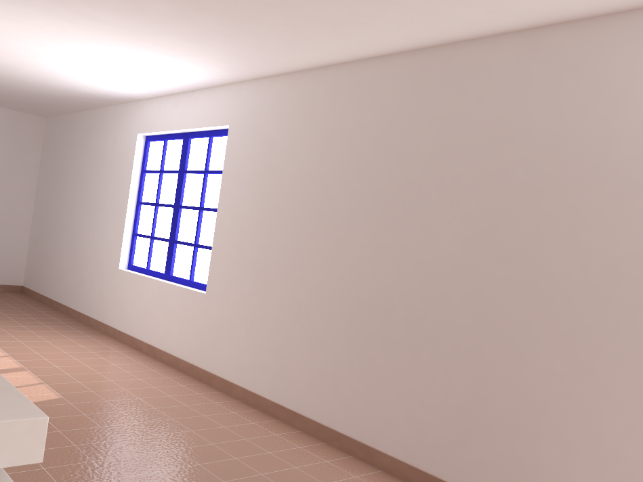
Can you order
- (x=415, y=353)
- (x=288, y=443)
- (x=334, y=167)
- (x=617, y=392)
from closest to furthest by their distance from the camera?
1. (x=617, y=392)
2. (x=415, y=353)
3. (x=288, y=443)
4. (x=334, y=167)

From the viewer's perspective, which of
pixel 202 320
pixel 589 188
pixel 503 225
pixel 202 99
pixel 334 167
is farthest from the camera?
pixel 202 99

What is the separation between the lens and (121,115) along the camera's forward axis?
6.67 m

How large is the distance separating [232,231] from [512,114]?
2509mm

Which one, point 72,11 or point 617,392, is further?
point 72,11

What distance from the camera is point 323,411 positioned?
12.8 feet

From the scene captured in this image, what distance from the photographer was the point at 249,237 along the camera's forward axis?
4.69 m

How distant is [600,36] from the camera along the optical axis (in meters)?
2.82

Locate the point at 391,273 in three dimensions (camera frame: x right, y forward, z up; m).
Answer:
(0.42, 3.60, -0.20)

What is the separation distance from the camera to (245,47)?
160 inches

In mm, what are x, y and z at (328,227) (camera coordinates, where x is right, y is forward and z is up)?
(46, 4046, 93)

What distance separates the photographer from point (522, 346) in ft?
9.64

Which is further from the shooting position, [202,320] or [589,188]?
[202,320]

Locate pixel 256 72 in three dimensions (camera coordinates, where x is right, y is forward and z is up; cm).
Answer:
(-50, 465, 130)

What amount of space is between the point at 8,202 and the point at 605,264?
313 inches

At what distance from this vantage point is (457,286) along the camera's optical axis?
325cm

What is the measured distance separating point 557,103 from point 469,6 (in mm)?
642

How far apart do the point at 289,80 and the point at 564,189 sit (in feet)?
7.77

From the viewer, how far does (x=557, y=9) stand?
9.28ft

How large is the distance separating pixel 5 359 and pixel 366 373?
301 centimetres

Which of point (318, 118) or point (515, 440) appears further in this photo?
point (318, 118)

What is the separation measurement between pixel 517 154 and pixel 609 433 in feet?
4.56

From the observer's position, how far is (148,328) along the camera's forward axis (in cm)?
571
